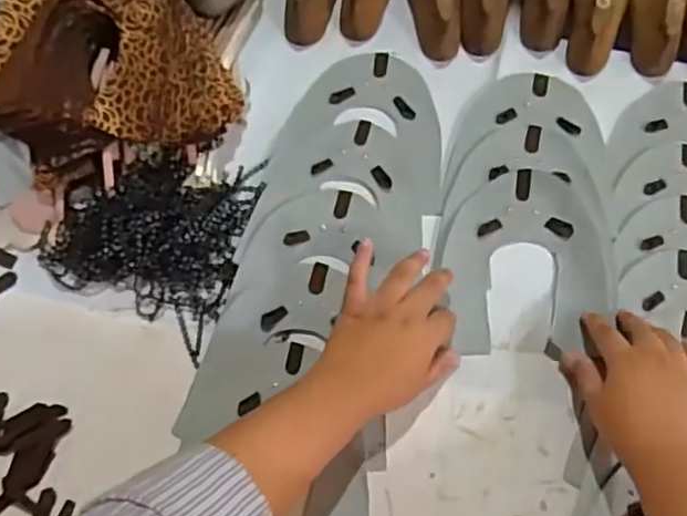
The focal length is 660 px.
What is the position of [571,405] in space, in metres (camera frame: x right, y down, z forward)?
(0.179, 0.116, 0.503)

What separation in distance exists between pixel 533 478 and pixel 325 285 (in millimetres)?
225

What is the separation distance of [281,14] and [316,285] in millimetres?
288

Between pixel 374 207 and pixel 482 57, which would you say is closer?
pixel 374 207

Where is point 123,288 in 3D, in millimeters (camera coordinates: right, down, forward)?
(-180, 26, 551)

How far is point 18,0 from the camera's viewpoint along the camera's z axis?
1.853 feet

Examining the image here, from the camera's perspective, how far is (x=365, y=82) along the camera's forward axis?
2.099ft

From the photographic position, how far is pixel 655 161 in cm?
59.8

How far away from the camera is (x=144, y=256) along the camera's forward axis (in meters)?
0.540

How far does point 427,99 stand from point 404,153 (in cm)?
6.3

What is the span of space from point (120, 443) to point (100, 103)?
0.266 metres

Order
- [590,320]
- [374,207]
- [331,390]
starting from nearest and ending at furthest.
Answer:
[331,390], [590,320], [374,207]

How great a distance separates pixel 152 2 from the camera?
57.1 cm

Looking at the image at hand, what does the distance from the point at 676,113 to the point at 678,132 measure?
21 mm

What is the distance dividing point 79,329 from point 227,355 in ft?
0.409

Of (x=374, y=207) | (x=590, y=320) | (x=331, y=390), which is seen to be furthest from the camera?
(x=374, y=207)

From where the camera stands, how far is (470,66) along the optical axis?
64.8 centimetres

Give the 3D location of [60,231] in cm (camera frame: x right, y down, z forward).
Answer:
(-23.4, -2.0, 56.4)

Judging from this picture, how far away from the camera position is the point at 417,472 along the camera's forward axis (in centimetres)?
48.1

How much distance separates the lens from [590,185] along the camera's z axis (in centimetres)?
58.3

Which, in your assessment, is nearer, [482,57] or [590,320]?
[590,320]

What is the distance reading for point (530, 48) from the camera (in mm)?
654

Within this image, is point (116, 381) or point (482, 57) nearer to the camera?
point (116, 381)
